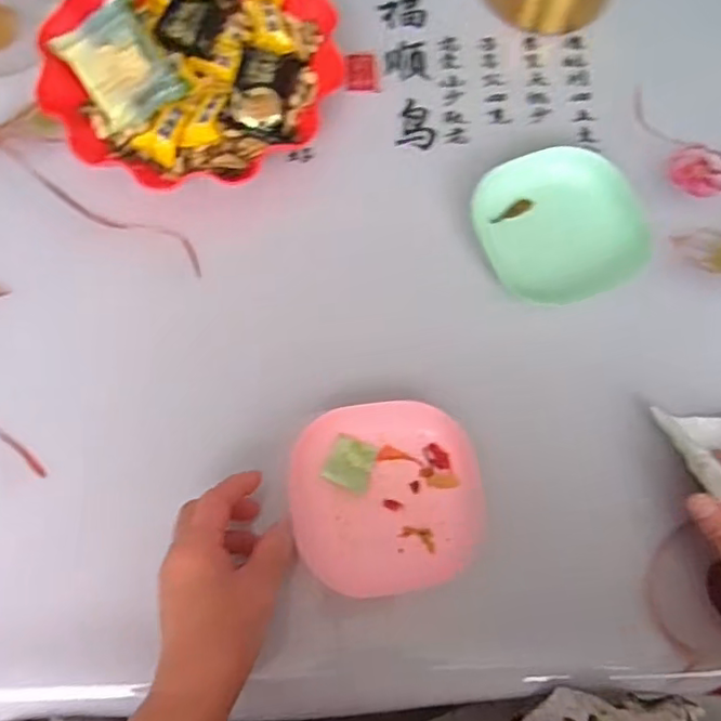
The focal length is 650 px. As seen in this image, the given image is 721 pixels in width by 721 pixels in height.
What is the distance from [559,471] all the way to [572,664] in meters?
0.143

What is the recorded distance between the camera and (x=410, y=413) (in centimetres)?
47.1

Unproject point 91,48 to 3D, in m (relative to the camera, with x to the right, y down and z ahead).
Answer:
(-0.214, -0.247, 0.515)

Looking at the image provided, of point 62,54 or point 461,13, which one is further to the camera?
point 461,13

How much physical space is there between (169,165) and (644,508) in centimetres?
44.9

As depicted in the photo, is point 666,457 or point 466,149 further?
point 466,149

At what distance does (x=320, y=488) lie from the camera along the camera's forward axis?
447 millimetres

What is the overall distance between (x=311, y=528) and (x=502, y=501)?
17.9 centimetres

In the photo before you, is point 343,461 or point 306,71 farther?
point 306,71

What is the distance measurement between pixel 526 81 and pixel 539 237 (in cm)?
15.3

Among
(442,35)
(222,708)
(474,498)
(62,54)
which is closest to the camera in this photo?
(222,708)

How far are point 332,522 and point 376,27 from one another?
0.435 metres

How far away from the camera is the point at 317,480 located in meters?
0.447

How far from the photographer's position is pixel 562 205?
1.697ft

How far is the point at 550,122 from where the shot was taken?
1.857 feet

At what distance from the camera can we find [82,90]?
0.517 m

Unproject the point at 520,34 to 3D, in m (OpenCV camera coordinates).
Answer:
(0.143, -0.292, 0.598)

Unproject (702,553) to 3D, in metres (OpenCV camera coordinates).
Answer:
(0.235, 0.134, 0.449)

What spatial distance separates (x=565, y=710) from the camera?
413 millimetres

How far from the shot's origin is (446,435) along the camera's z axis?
464 millimetres

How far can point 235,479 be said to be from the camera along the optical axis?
0.413m

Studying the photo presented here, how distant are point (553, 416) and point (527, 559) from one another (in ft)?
0.382

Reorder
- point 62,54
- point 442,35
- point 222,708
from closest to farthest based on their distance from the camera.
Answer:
point 222,708, point 62,54, point 442,35
